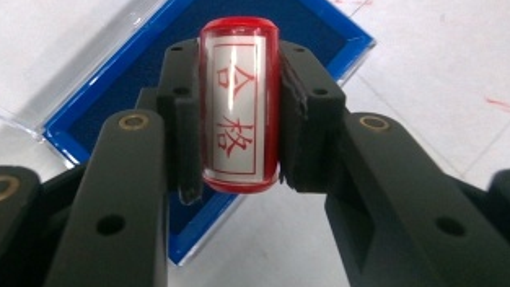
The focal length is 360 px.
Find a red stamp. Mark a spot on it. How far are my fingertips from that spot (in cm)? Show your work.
Where the fingertips would meet: pixel (225, 89), depth ≈ 10.8 cm
Red stamp: pixel (240, 118), depth ≈ 9.6 cm
Ahead = object depth - fingertip depth = 9.6 - 10.8 = -1.2 cm
Right of the fingertips ≈ 0.3 cm
Down from the fingertips ≈ 0.8 cm
Straight-line distance = √(ahead² + right² + down²) = √((-1.2)² + 0.3² + 0.8²) = 1.5 cm
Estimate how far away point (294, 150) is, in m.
0.09
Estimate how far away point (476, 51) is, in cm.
17.8
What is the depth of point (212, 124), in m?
0.10
